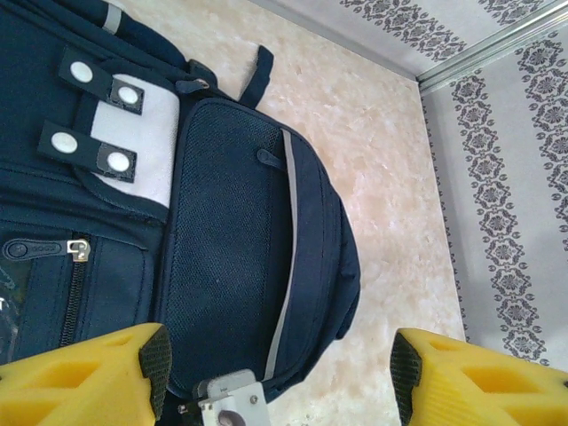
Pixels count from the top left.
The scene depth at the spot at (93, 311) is 22 cm.
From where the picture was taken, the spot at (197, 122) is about 29 cm away.
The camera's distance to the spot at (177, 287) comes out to 26 cm.
